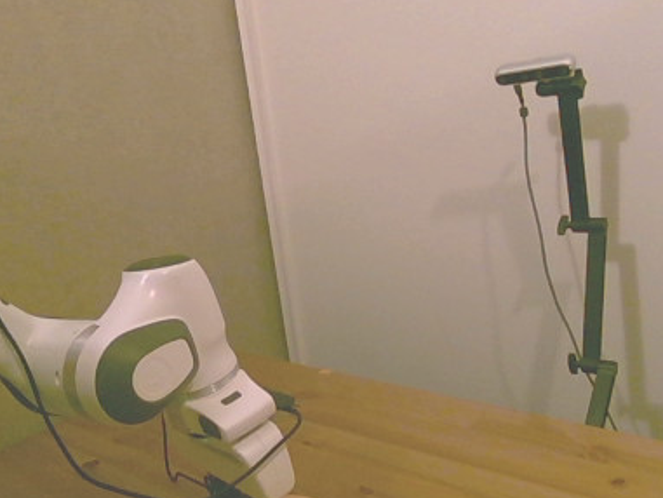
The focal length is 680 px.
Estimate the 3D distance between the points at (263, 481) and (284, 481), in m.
0.025
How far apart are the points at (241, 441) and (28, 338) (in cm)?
22.5
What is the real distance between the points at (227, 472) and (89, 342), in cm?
21.9
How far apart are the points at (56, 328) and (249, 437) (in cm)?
21.4
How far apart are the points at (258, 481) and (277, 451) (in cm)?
3.3
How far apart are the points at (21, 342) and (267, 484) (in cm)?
27.1
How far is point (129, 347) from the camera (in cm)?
59.1
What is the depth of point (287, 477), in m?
0.678
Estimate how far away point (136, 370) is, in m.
0.590
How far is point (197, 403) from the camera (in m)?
0.676
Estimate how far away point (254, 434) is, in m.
0.666
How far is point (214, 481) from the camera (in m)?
0.779
